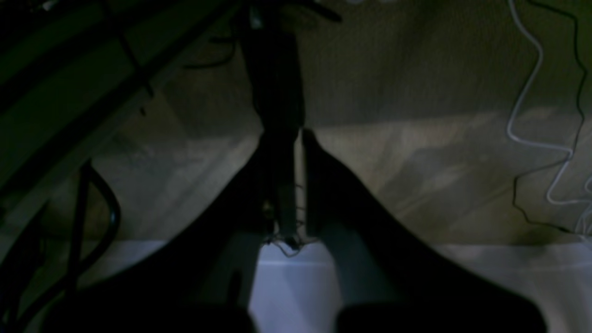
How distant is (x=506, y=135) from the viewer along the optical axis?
26.59 inches

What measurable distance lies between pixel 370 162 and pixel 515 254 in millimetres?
804

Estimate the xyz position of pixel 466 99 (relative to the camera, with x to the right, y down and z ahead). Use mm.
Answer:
(417, -165, 619)

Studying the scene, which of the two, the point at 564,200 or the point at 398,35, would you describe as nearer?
the point at 398,35

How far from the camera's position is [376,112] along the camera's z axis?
664 millimetres

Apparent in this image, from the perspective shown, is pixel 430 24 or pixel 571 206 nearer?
pixel 430 24

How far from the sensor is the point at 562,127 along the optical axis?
2.114ft

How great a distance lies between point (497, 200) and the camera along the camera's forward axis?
0.85 m

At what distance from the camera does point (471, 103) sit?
626mm

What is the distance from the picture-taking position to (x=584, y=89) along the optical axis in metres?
0.57

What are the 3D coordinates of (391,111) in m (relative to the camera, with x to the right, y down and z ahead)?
(0.246, -0.145, 0.658)

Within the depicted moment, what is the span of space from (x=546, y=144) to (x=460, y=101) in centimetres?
30.5

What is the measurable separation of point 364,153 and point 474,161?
32.2cm

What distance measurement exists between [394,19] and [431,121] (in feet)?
0.94

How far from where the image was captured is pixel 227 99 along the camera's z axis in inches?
25.83

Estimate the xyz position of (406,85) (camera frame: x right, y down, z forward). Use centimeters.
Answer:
(26.4, -19.7, 61.0)

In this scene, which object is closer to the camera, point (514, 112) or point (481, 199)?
point (514, 112)

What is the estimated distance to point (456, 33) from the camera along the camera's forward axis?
0.52m

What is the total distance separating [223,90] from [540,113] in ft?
2.62

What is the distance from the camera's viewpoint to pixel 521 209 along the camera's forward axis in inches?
34.25

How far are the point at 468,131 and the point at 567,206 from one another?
0.54m
